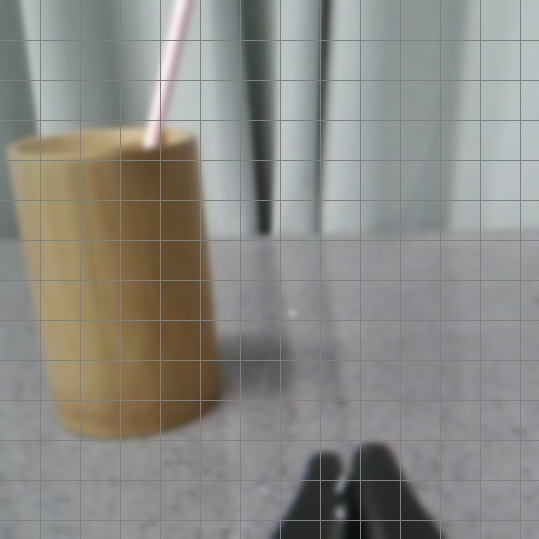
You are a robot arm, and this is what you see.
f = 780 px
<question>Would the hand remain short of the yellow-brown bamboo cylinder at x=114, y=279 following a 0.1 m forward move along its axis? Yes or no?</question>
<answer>Yes.</answer>
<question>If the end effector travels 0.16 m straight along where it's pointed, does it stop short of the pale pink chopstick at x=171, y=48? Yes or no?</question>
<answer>Yes.</answer>
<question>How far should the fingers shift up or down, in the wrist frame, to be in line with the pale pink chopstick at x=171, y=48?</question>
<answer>0.049 m up.</answer>
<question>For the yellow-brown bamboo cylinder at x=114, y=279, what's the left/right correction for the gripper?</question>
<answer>0.101 m left.</answer>
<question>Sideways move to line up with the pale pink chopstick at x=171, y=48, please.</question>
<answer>0.090 m left.</answer>
